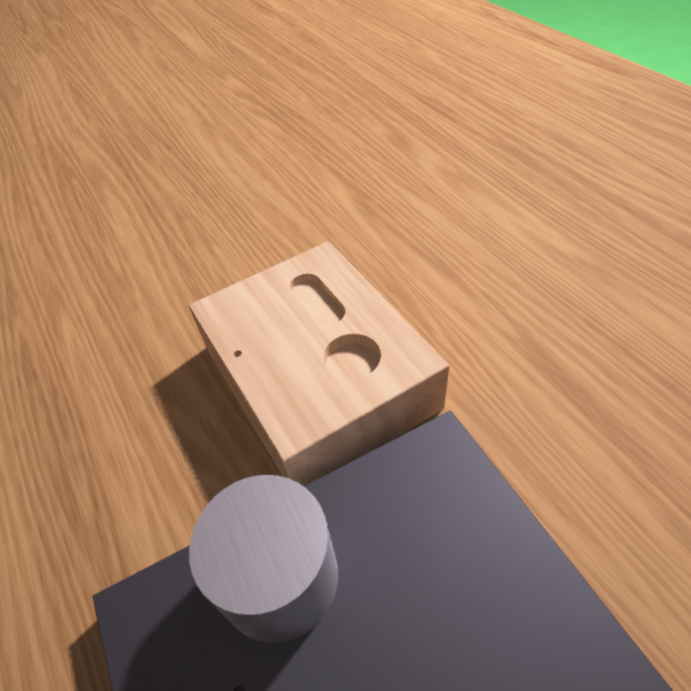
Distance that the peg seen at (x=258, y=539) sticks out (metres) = 0.039 m
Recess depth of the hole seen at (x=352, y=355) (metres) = 0.007 m
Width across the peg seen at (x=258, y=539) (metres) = 0.044 m
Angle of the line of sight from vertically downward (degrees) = 40°
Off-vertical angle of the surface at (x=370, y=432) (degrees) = 0°
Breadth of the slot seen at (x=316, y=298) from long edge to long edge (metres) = 0.016 m
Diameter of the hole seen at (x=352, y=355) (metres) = 0.026 m
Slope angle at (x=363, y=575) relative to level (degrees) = 0°
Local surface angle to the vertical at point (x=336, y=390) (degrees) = 90°
